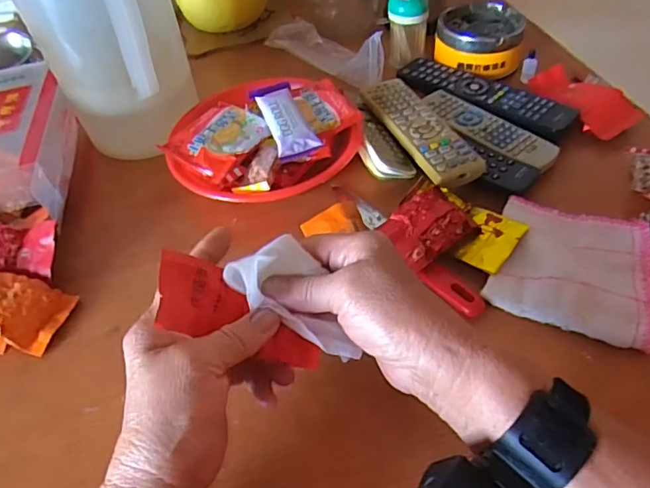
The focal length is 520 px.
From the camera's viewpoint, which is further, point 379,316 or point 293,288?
point 293,288

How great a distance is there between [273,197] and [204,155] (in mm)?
79

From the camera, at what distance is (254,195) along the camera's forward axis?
471 millimetres

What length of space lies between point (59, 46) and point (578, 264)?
0.496 meters

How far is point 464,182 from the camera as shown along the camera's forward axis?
0.456 m

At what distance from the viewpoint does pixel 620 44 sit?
1.107m

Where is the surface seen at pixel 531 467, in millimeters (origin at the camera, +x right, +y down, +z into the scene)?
(103, 111, 256)

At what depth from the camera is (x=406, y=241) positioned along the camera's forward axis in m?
0.421

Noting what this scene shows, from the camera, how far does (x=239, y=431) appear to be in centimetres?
35.5

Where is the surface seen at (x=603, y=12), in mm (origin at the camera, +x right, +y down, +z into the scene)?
(562, -468, 1015)

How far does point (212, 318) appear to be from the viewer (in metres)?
0.327

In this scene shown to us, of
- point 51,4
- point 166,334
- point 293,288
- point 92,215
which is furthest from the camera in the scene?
point 92,215

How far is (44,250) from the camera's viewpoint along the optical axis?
44.9cm

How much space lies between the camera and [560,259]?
0.402 metres

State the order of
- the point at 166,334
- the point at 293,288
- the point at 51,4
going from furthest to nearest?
the point at 51,4 > the point at 293,288 > the point at 166,334

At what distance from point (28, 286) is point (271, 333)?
241 millimetres

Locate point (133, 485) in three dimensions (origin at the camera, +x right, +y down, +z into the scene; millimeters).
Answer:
(-92, 117, 257)

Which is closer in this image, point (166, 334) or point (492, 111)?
point (166, 334)

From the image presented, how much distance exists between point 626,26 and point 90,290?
1168 millimetres

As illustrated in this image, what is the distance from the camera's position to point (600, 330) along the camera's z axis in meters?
0.367

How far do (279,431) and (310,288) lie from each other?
113 mm

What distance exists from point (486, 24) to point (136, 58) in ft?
1.345

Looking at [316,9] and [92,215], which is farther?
[316,9]
